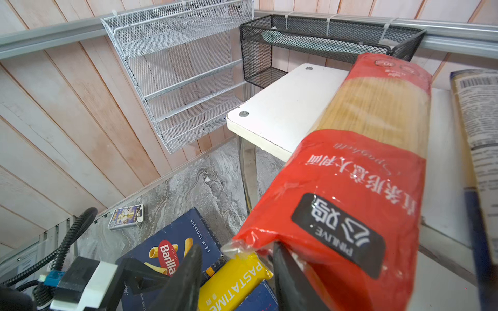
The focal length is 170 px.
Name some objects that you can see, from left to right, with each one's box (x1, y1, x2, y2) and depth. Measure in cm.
blue pasta box: [121, 208, 225, 311], 38.6 cm
yellow pasta package: [198, 253, 273, 311], 36.1 cm
black mesh basket: [240, 15, 425, 88], 41.5 cm

